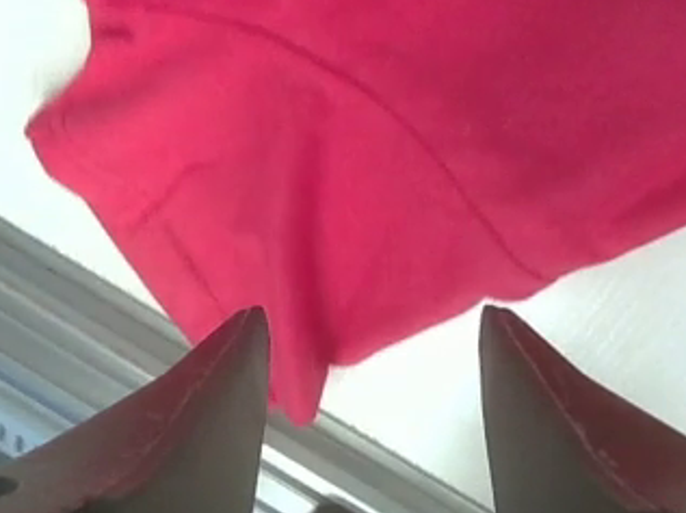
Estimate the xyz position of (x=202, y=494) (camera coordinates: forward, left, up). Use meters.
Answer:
(0.100, 0.016, -0.028)

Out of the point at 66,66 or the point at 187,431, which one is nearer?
the point at 187,431

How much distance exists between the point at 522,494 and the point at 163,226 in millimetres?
223

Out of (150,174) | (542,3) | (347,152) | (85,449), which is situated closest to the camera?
(85,449)

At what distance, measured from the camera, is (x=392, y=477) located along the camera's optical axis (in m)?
0.343

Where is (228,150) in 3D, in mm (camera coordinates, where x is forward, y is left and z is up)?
(276, 37, 35)

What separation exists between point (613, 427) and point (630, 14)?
0.141 metres

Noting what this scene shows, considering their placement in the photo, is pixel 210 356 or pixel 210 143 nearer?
pixel 210 356

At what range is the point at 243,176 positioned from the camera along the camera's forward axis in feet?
0.919

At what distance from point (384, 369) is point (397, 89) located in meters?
0.113

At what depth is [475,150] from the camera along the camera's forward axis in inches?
9.46

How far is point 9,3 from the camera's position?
0.285 metres

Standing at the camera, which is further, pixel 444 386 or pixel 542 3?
pixel 444 386

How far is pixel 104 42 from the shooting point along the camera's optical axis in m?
0.270

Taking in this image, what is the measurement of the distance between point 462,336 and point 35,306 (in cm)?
19.4

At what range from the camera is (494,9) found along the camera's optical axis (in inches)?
8.54

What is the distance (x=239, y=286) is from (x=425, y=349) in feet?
0.238

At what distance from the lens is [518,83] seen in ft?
0.736

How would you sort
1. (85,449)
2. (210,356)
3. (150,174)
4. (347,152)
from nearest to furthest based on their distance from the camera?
(85,449), (210,356), (347,152), (150,174)

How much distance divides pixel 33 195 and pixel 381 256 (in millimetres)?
148

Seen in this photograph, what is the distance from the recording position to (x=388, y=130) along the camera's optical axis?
9.76 inches

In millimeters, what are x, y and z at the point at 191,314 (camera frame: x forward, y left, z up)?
(334, 59, -23)

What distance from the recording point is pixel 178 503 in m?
0.090
